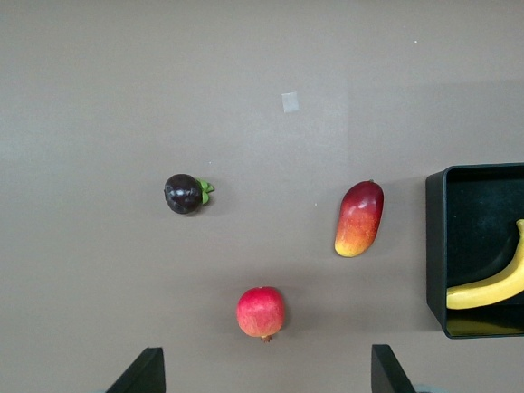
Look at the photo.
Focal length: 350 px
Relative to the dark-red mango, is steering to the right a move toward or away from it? Toward
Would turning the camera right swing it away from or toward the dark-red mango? Toward
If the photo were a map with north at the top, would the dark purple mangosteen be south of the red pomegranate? No
